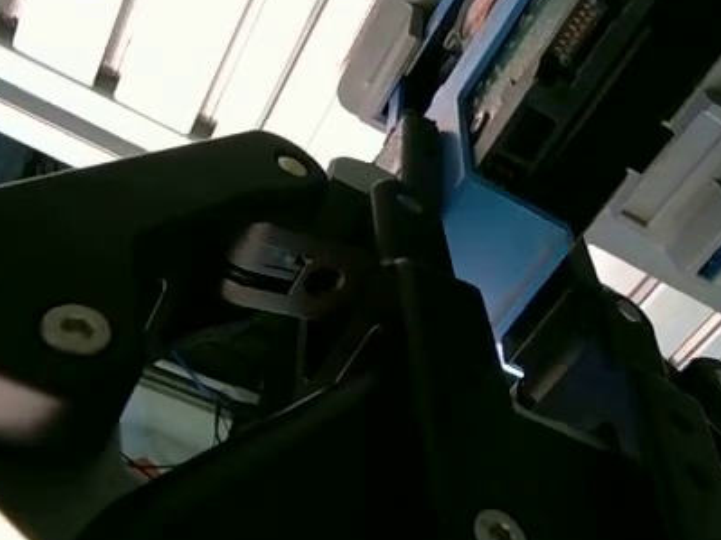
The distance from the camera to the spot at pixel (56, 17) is 26.8cm.
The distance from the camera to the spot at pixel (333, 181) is 12.0cm.
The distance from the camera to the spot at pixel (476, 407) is 7.6cm.
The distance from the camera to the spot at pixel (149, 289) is 8.7cm.
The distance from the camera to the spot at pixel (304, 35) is 26.3cm.
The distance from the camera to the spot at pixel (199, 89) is 27.9cm.
